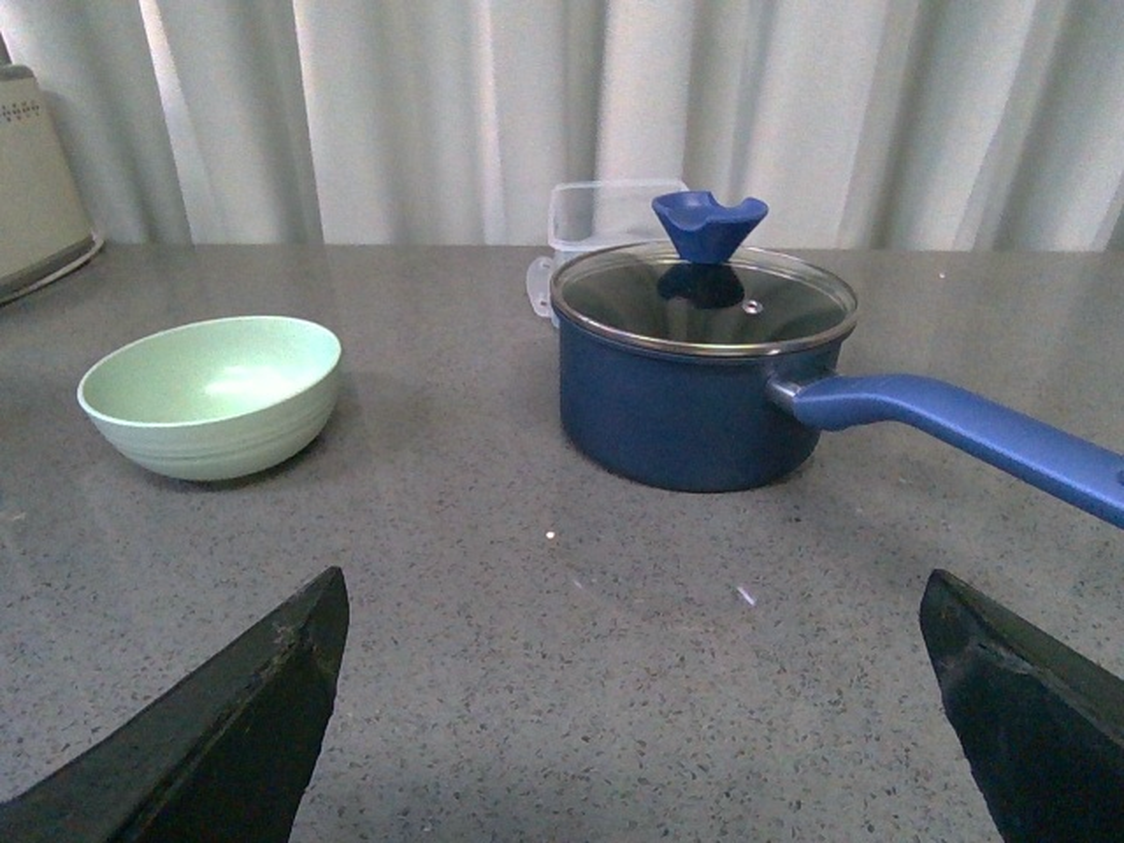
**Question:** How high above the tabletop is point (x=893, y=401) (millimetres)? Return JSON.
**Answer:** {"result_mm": 91}

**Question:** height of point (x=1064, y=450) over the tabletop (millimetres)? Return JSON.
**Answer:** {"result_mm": 97}

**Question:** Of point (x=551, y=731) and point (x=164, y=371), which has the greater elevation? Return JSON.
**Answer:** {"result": "point (x=164, y=371)"}

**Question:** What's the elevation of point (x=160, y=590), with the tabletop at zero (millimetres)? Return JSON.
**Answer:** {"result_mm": 0}

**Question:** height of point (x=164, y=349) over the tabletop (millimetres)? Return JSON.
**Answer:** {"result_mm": 52}

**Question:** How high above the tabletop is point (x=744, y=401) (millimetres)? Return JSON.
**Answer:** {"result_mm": 61}

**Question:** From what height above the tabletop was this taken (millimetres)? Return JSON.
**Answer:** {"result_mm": 227}

